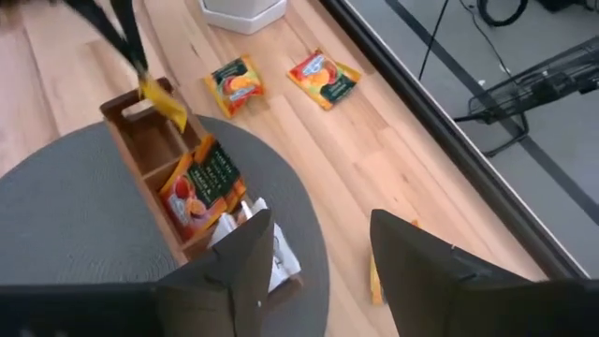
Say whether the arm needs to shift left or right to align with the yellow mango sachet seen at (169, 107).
My answer: left.
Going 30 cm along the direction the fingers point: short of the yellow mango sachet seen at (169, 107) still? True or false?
False.
